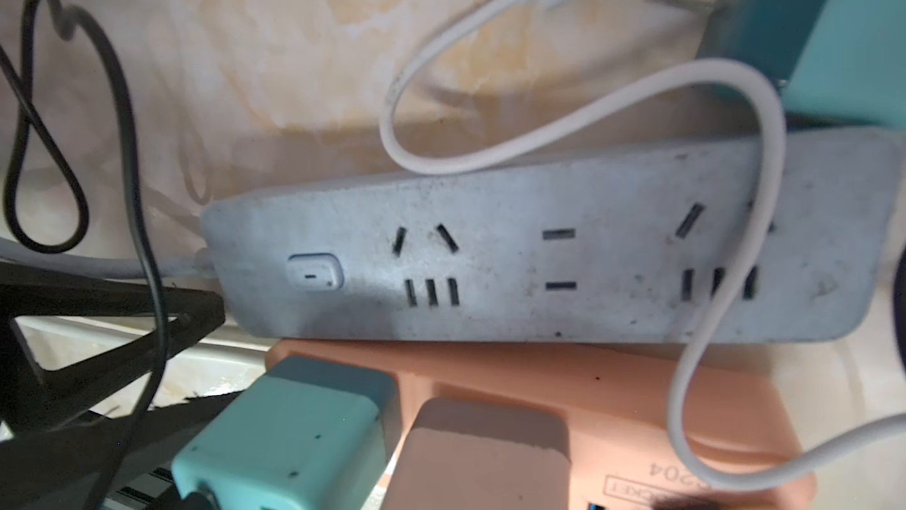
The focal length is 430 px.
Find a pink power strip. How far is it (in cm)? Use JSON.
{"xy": [603, 389], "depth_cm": 12.0}
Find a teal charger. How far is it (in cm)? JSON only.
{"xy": [288, 459], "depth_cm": 10.8}
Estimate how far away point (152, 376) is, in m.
0.135
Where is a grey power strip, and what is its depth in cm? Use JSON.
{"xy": [577, 249], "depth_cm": 10.9}
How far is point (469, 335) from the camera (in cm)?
12.7
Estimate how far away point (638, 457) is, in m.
0.117
